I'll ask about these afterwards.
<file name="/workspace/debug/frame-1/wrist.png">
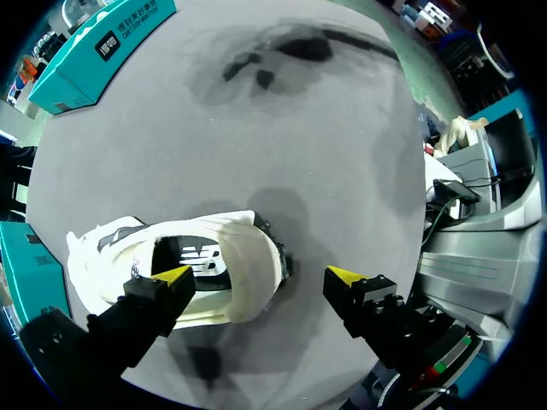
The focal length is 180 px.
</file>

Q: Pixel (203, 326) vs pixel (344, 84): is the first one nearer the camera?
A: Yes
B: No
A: A
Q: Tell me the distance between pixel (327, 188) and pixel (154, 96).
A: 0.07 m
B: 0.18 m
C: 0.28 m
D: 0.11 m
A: C
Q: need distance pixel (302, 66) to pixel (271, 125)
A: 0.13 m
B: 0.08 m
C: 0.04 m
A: A
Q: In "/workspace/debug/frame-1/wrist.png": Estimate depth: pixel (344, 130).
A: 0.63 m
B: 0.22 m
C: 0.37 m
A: B
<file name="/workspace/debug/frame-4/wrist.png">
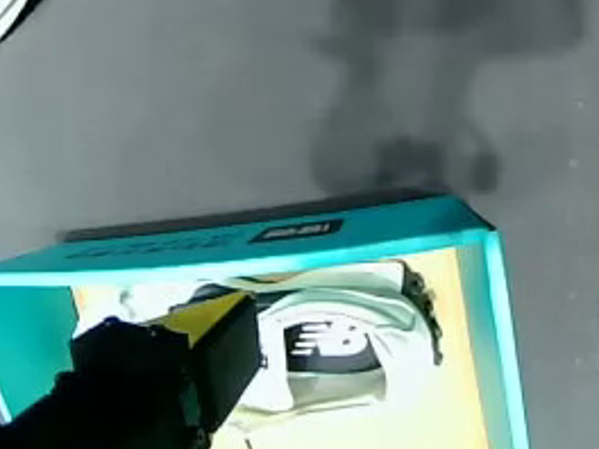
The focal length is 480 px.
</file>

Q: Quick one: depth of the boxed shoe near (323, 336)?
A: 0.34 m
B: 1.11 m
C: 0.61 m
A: A
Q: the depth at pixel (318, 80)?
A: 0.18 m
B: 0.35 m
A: B
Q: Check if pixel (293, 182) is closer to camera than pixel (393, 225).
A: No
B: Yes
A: A
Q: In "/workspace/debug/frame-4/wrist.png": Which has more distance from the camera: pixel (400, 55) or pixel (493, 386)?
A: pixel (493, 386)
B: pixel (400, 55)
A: B
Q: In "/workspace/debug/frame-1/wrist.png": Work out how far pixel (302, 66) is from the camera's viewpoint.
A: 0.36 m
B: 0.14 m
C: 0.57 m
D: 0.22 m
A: D
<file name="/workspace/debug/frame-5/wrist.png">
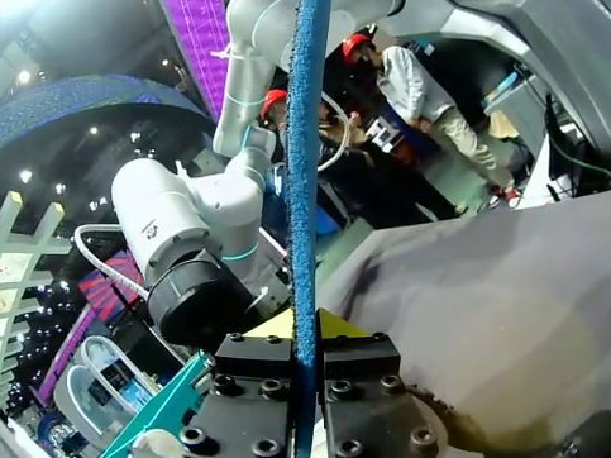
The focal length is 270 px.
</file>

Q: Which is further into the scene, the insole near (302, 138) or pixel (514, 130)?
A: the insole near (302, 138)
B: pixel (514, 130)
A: B
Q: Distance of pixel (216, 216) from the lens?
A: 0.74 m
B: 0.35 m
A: B
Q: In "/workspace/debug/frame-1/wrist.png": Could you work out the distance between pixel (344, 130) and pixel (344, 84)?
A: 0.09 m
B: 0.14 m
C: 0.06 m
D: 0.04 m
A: A
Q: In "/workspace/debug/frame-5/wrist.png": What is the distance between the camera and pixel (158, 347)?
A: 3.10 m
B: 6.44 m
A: B
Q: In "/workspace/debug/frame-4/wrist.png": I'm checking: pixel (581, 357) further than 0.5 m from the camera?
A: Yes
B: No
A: B
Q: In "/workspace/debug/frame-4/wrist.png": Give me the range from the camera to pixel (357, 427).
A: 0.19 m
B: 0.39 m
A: B
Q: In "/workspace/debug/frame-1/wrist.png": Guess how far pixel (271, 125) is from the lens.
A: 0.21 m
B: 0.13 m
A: A
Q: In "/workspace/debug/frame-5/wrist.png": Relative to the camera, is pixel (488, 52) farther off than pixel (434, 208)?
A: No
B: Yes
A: A
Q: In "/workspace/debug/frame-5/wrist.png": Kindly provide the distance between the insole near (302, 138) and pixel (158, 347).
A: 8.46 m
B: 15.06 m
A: A
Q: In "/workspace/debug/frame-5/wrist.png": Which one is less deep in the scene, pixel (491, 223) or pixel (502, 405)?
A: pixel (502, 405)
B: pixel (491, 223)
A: A
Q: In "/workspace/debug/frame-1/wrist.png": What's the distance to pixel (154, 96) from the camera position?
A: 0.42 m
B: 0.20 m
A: B
